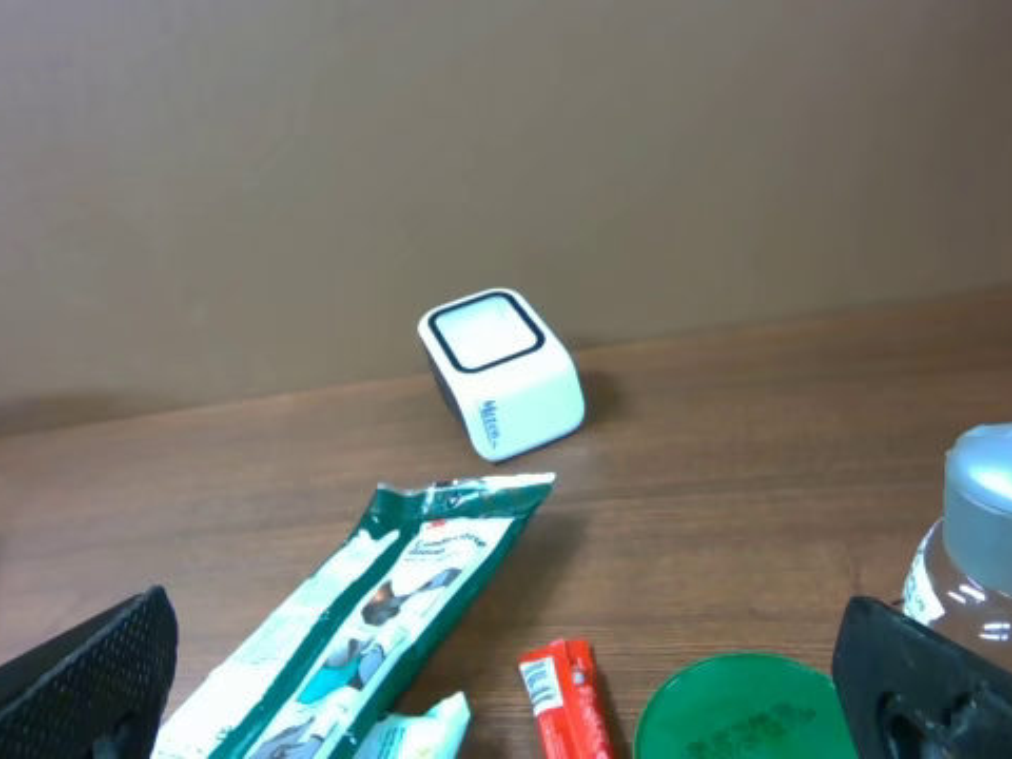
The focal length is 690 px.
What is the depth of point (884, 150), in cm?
52.0
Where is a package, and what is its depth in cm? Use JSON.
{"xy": [294, 696], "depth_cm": 30.0}
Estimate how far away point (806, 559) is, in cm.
34.0
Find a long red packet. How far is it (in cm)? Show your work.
Location: (557, 667)
Opposite edges: (532, 710), (600, 696)
Size in the image = sqrt((600 - 532)^2 + (710 - 696)^2) = 69 px
Actual size ≈ 2.9 cm
Depth = focal length * actual size / size in the image = 690 * 2.9 / 69 = 29.0 cm
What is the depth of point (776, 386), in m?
0.492
